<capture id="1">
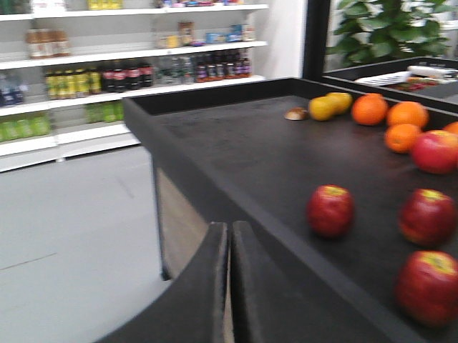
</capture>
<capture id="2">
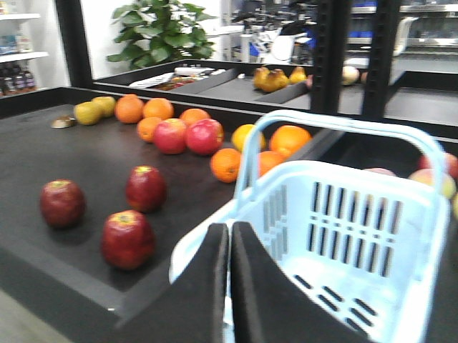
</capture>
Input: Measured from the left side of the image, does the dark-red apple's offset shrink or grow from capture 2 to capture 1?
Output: grow
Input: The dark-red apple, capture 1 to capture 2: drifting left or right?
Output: left
